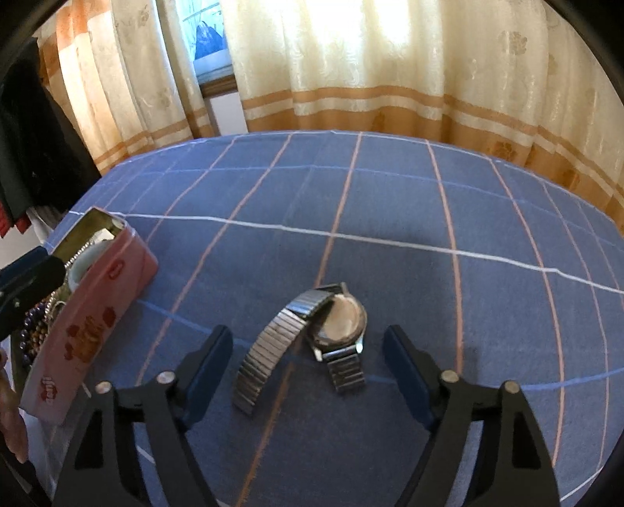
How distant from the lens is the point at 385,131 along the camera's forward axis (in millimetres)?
570

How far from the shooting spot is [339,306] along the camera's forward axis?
0.126 metres

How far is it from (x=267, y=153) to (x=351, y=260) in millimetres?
191

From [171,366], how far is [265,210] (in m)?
0.142

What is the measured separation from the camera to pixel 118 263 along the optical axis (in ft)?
0.456

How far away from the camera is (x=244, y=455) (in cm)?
8.7

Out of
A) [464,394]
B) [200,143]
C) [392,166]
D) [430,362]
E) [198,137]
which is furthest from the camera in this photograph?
[198,137]

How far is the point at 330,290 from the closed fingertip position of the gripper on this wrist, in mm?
27

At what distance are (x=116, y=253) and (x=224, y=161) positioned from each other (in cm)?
19.2

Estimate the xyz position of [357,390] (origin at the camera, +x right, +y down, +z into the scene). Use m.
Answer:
(0.026, 0.060, 0.104)

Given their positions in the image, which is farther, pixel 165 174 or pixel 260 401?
pixel 165 174

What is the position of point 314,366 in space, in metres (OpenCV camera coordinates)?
(0.005, 0.051, 0.115)

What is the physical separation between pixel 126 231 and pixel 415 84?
2.211ft

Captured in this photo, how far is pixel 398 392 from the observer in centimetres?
9.9

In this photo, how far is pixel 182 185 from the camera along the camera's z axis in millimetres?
257

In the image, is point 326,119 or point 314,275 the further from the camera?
point 326,119

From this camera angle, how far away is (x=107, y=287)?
0.133 metres

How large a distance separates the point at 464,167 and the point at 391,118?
44.7 cm

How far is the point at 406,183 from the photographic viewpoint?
199 millimetres

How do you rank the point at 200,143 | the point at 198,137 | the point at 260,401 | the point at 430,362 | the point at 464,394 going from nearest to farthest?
the point at 464,394 < the point at 430,362 < the point at 260,401 < the point at 200,143 < the point at 198,137

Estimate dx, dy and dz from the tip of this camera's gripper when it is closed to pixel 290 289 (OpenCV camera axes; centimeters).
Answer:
(-1.0, -2.3, 1.8)

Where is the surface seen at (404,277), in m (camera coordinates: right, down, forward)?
(0.063, 0.006, 0.140)

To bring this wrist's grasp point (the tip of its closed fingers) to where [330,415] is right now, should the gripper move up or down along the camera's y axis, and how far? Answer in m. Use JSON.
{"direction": "down", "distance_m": 0.034}

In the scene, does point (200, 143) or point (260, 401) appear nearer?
point (260, 401)

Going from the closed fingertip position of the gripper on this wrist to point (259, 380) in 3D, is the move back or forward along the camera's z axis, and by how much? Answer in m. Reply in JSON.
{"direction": "back", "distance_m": 0.030}

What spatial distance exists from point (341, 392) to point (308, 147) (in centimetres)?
25.7

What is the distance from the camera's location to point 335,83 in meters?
0.461
